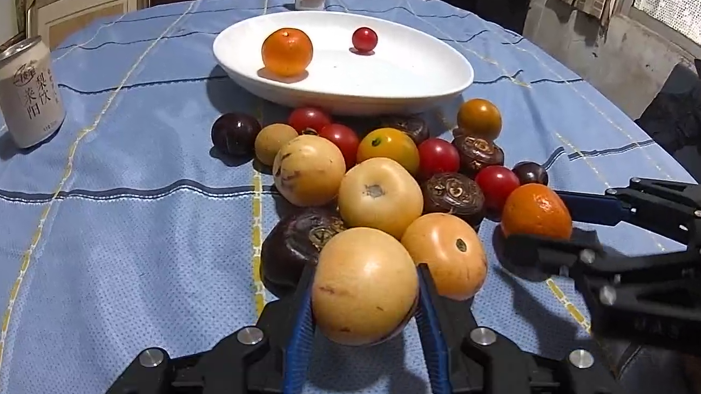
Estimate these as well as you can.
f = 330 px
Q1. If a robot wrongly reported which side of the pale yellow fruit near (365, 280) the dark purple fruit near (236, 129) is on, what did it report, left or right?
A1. right

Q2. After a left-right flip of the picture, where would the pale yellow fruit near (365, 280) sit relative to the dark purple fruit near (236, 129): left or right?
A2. left

